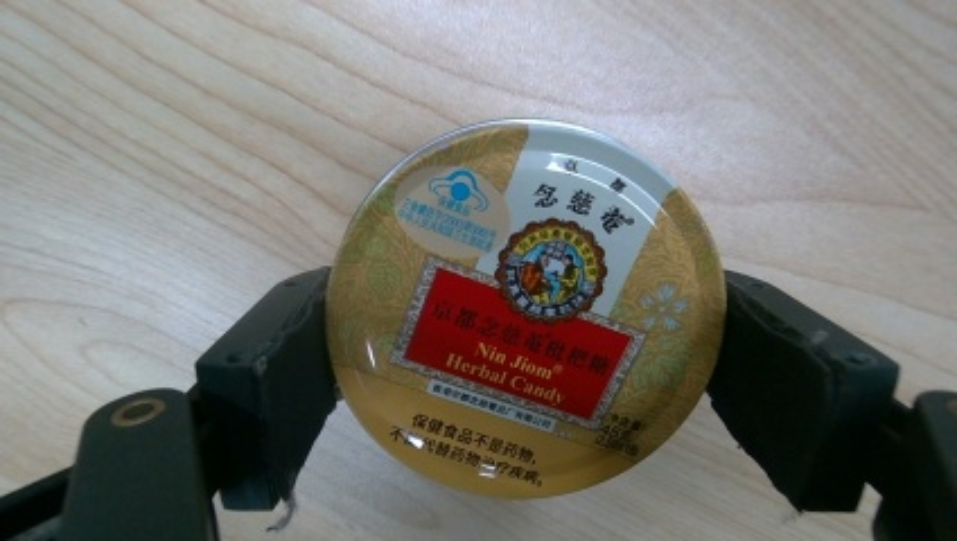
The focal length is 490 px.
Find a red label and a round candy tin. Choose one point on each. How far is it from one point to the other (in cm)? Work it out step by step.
Red label: pixel (549, 364), depth: about 7.5 cm
Round candy tin: pixel (527, 298), depth: about 7.2 cm
Difference across the image: about 1.1 cm
Depth difference = 7.5 - 7.2 = 0.3 cm
Total distance = sqrt(difference across the image^2 + depth difference^2) = sqrt(1.1^2 + 0.3^2) = 1.1 cm
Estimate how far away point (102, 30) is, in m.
0.107
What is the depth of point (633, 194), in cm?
6.9
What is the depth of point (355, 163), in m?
0.114
